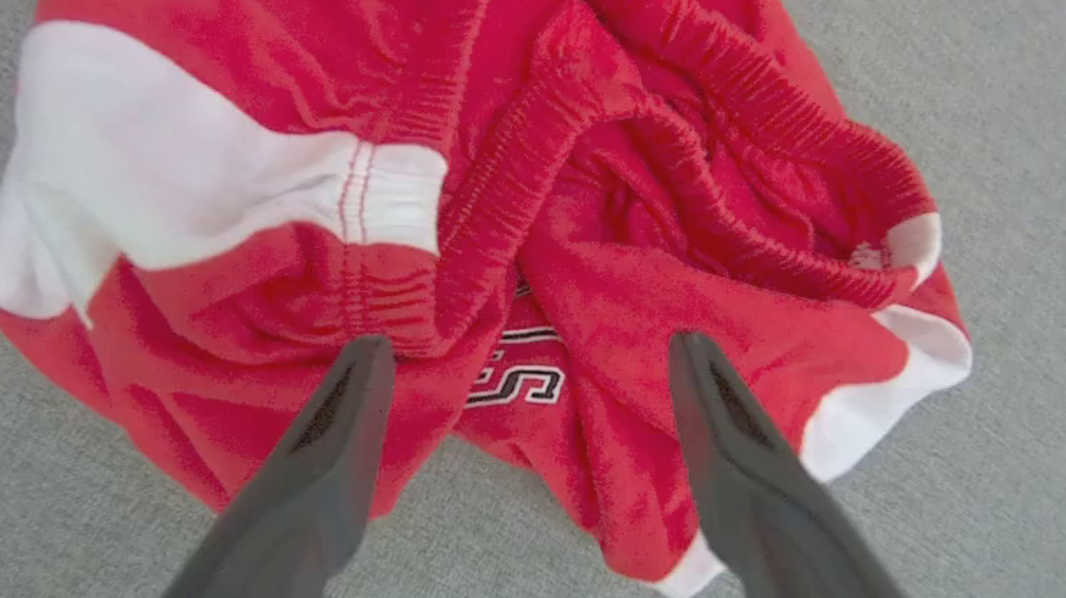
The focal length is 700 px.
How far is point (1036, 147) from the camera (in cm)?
25.0
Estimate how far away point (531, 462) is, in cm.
16.6
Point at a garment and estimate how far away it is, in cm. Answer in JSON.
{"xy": [426, 105], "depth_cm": 13.3}
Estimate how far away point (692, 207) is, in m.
0.156
